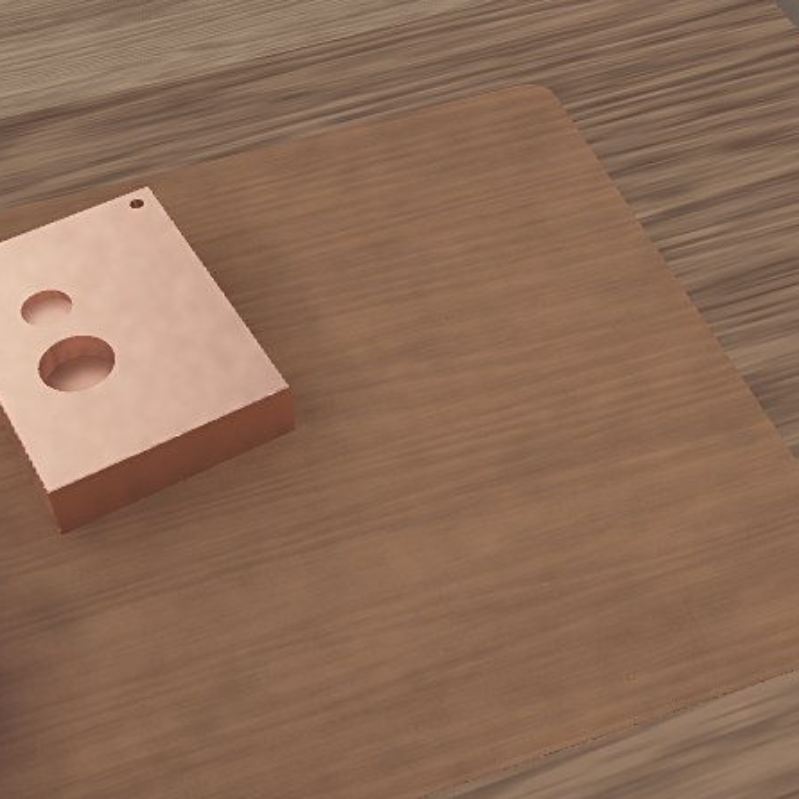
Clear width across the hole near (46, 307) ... 2.2 centimetres
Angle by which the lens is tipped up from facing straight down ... 41°
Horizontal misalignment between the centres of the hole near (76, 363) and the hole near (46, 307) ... 3.7 centimetres
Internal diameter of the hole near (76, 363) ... 3.1 centimetres
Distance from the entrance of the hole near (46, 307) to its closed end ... 0.5 centimetres
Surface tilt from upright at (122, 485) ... 0°
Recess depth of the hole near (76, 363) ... 1.2 centimetres
